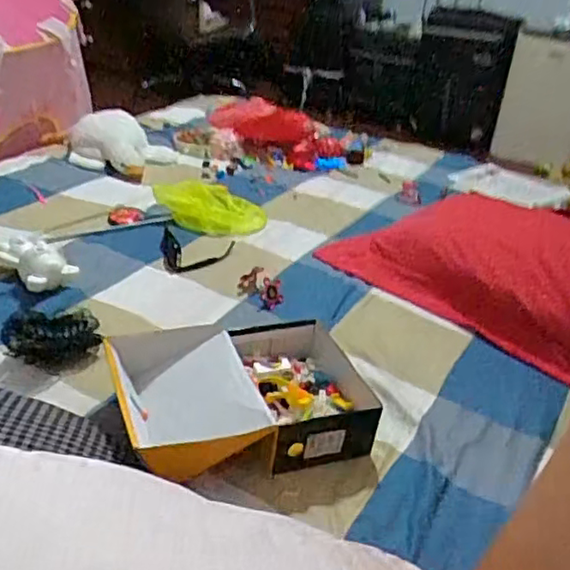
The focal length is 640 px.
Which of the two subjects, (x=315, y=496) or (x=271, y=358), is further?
(x=271, y=358)

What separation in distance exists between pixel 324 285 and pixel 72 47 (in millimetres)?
997

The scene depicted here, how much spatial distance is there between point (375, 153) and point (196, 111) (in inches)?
21.10

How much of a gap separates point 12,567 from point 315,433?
1.350 feet

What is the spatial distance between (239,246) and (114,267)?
23.0cm

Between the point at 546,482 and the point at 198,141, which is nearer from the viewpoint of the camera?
the point at 546,482

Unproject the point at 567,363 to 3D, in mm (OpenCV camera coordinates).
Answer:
(420, 117, 958)

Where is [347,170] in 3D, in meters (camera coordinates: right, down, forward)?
(0.157, -0.289, 1.620)

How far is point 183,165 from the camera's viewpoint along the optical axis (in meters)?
1.550

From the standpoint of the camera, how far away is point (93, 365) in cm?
89.1

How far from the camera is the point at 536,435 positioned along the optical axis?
0.841 m

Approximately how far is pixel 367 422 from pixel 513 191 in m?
1.085

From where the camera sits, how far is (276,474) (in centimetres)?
74.6

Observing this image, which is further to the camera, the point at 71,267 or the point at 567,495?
the point at 71,267

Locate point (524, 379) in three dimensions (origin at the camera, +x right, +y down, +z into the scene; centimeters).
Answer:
(34.6, 13.7, 93.5)

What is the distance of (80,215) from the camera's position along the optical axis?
127.5 cm

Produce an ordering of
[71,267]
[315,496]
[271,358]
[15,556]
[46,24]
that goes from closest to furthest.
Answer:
1. [15,556]
2. [315,496]
3. [271,358]
4. [71,267]
5. [46,24]

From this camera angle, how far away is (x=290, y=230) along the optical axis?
1270mm

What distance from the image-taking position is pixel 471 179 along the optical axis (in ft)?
5.360

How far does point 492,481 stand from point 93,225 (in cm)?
82.7

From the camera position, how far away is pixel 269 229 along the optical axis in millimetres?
1255

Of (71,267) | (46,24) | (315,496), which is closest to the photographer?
(315,496)

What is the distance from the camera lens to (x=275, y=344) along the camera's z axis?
2.891 ft
